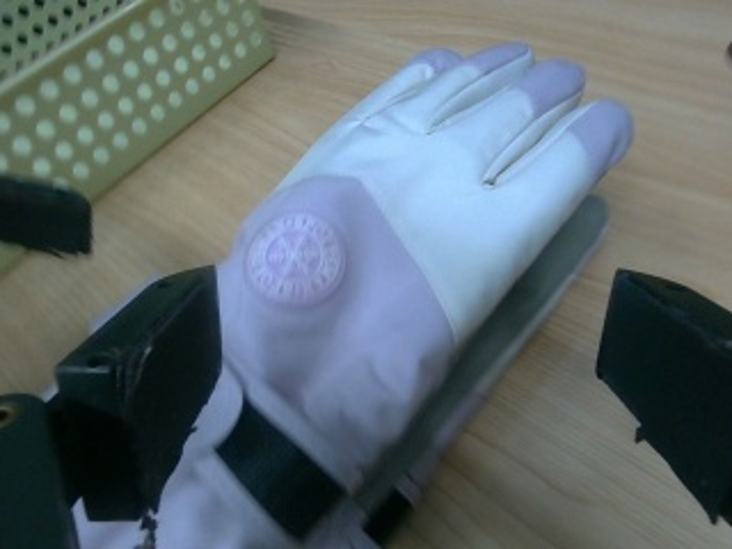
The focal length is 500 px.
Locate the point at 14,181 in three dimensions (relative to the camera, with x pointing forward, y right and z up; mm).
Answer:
(160, -115, 30)

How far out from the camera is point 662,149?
0.786 feet

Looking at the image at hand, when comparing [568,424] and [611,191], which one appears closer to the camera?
[568,424]

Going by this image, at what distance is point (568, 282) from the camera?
194 mm

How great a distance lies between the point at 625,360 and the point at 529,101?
111mm

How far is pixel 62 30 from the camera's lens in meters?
0.421

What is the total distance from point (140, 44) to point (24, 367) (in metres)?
0.190

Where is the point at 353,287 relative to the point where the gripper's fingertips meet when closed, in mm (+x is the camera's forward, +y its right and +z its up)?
(31, -11, 3)

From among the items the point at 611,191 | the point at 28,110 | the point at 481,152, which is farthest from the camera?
the point at 28,110

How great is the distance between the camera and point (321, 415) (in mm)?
125

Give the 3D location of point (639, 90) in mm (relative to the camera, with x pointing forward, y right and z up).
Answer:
(268, 148, 100)

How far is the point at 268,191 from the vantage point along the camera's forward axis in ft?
0.924

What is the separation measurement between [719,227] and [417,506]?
0.551ft

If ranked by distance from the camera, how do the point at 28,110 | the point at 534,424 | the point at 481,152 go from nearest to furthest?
the point at 481,152, the point at 534,424, the point at 28,110

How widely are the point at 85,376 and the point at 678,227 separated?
228mm

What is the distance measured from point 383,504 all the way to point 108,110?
269 mm

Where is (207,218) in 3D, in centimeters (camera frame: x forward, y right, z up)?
(27.9, -8.9, 3.2)

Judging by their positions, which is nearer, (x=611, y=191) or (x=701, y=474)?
(x=701, y=474)

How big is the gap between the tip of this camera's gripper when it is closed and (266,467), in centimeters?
5.0

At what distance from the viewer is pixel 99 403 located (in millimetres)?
63

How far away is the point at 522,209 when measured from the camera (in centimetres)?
14.5

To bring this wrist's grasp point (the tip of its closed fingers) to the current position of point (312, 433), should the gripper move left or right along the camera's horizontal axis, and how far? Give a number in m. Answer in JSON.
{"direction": "left", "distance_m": 0.021}

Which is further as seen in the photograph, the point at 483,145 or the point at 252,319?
the point at 483,145

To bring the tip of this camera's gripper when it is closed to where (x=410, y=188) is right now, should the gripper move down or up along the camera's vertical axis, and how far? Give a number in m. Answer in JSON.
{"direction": "up", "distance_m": 0.033}

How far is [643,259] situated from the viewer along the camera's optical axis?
20.6 cm

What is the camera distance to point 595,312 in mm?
196
